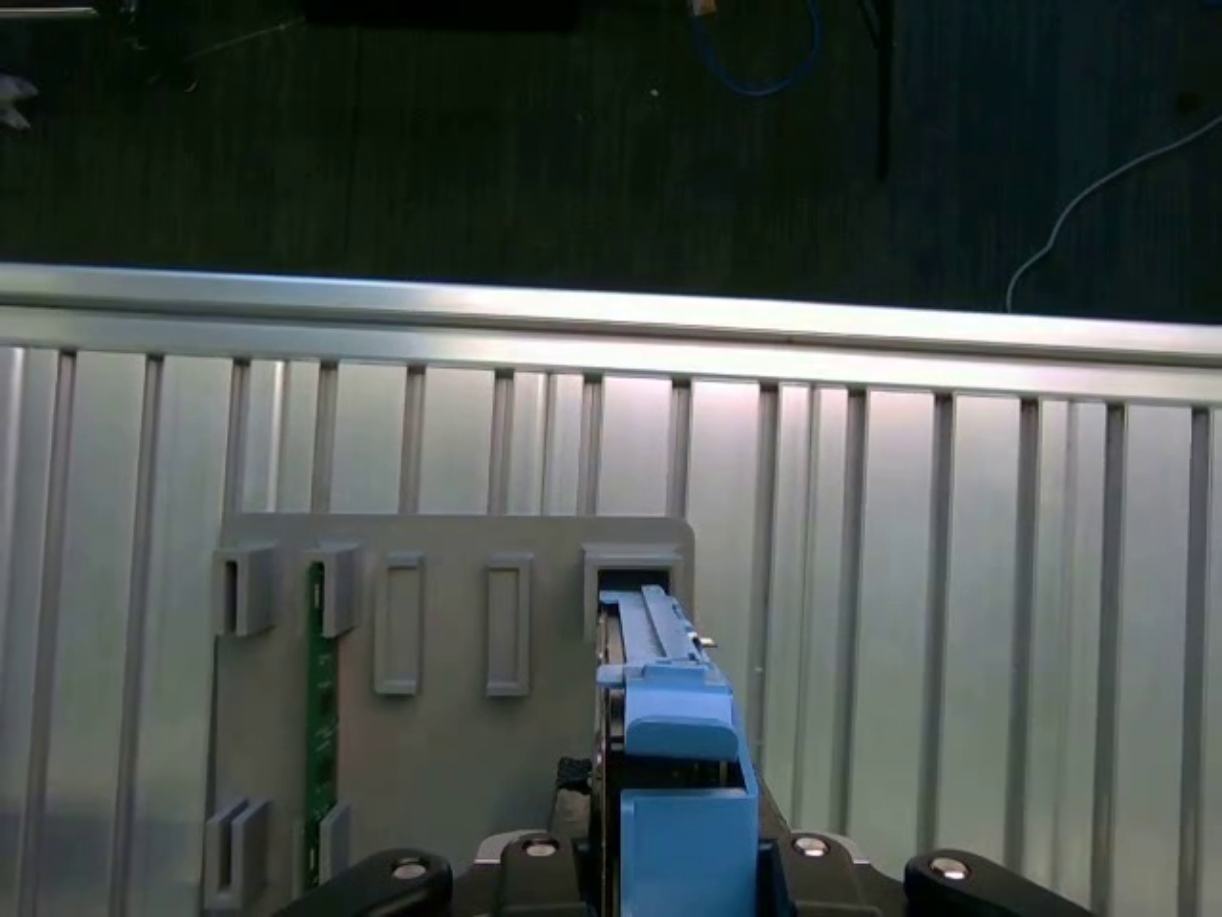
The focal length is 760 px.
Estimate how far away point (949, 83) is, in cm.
114.9
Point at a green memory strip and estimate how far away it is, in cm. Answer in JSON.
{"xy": [319, 667], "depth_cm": 30.9}
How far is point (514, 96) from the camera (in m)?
1.135
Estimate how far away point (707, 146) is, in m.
1.134
